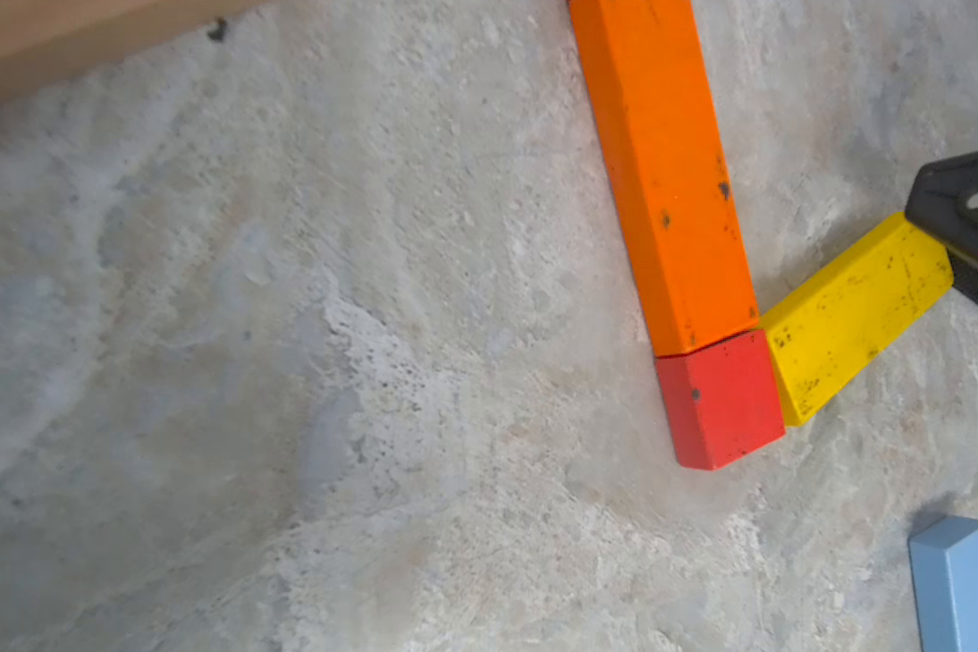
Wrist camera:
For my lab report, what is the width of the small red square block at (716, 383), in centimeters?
3.3 cm.
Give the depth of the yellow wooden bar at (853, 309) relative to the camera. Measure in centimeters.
18.6 cm.
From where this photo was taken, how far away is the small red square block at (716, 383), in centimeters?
16.1 cm.
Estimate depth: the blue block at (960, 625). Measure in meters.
0.218 m.
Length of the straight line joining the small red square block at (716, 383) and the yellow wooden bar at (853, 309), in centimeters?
5.9 cm.
